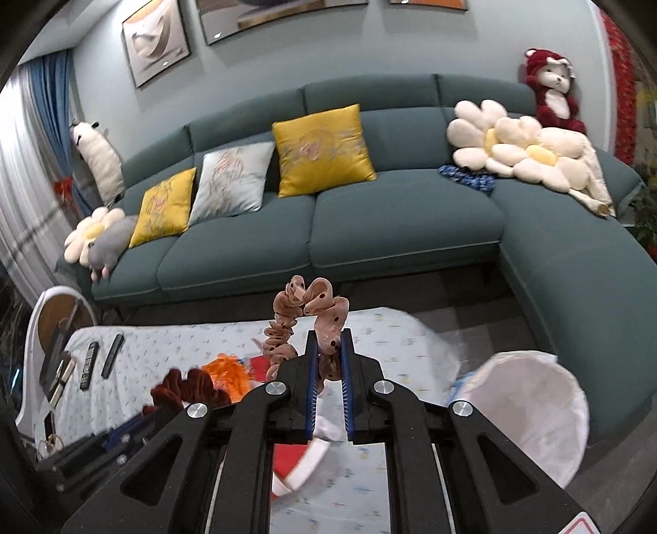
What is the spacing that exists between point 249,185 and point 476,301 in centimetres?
110.8

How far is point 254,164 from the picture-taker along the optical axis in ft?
3.496

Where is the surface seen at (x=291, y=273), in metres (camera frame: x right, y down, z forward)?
(-0.135, -0.007, 0.873)

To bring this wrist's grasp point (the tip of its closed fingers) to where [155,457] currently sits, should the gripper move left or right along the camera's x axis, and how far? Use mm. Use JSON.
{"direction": "left", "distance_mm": 51}

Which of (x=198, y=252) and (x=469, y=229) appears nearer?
(x=469, y=229)

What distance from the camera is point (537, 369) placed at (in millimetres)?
299

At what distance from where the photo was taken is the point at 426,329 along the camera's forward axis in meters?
0.451

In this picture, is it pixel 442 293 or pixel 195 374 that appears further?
pixel 442 293

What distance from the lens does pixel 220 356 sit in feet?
1.260

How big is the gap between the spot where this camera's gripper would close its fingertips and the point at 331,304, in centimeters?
2.3

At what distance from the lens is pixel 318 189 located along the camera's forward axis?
107.2cm

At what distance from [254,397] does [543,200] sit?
1100 millimetres

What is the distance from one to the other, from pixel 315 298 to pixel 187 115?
5.601 feet

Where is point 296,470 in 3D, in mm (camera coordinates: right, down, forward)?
(-45, 257, 261)

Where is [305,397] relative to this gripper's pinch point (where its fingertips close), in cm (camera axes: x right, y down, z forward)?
(-1.0, 0.5, -4.9)

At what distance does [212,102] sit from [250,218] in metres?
0.907

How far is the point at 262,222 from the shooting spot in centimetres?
95.1

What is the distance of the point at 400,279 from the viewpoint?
1130 mm

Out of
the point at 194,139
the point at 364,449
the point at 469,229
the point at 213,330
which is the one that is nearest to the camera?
the point at 364,449

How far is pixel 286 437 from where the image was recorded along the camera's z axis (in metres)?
0.068

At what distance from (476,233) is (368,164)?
54.0 cm

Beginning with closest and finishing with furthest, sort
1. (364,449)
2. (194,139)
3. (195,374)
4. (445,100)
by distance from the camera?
(195,374) < (364,449) < (445,100) < (194,139)

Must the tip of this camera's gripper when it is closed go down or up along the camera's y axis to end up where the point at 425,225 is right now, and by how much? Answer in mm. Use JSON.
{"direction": "up", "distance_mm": 199}

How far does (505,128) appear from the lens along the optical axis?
87.2 cm

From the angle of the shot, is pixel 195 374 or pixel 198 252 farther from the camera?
pixel 198 252

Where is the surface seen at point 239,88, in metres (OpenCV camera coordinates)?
(-0.528, -1.081, 1.108)

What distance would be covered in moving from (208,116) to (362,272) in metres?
1.254
